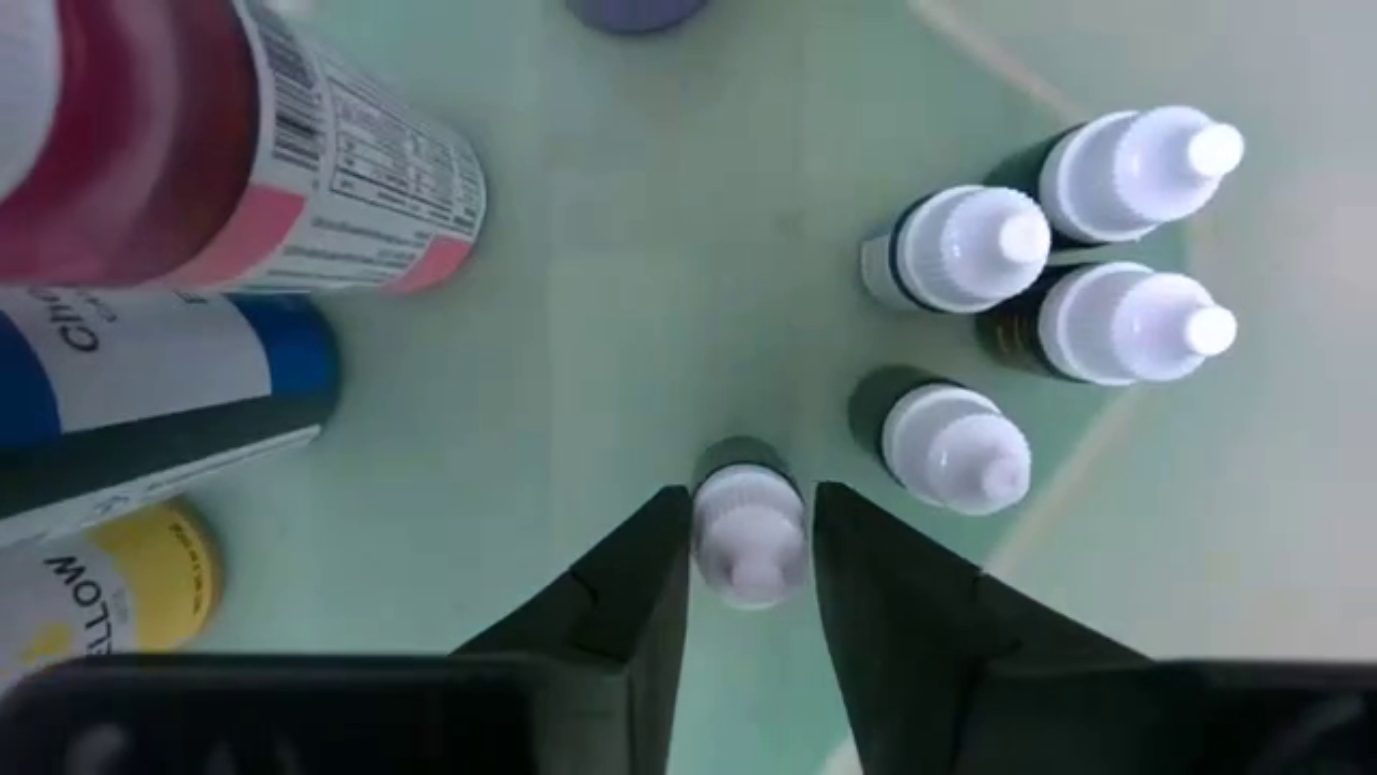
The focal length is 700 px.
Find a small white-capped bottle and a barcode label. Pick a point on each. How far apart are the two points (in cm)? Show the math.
Small white-capped bottle: pixel (962, 248), depth ≈ 8.9 cm
Barcode label: pixel (297, 132), depth ≈ 7.0 cm
Offset in the image plane ≈ 7.5 cm
Depth offset = 8.9 - 7.0 = 1.9 cm
Distance = √(offset in the image plane² + depth offset²) = √(7.5² + 1.9²) = 7.7 cm
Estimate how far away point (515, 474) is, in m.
0.136
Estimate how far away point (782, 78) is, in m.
0.125
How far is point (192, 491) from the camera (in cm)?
13.8
